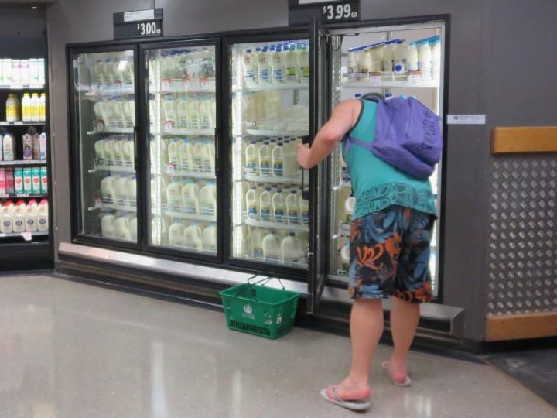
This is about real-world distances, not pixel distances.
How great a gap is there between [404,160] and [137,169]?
2.93 meters

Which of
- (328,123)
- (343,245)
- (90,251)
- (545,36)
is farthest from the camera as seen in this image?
(90,251)

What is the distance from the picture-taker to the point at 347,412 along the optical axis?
3268 mm

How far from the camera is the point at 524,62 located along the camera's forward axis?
3.92 metres

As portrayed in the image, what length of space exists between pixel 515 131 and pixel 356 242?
135 centimetres

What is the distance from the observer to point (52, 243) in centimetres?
609

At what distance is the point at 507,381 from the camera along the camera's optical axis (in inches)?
144

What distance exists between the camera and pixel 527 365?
389 cm

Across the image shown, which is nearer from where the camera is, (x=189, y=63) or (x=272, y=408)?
(x=272, y=408)

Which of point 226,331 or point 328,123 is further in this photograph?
point 226,331

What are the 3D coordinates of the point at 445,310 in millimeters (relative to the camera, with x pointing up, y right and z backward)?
(-646, 1059, -4078)

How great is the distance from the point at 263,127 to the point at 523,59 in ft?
6.29

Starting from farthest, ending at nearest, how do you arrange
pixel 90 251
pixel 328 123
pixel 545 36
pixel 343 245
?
pixel 90 251
pixel 343 245
pixel 545 36
pixel 328 123

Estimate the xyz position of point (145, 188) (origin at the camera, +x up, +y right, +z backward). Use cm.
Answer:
(18, -114, -551)

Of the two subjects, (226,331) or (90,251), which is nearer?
(226,331)

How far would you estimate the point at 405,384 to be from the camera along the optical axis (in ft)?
11.7

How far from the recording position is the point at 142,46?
17.4 ft

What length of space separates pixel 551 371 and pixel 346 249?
5.11 feet

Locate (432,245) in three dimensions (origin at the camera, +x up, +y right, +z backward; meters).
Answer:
(-0.25, 1.07, -4.44)

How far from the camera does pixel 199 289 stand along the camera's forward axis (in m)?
5.11

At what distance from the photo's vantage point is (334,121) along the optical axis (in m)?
3.23

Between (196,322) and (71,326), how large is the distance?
0.88m

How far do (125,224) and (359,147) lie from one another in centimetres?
331
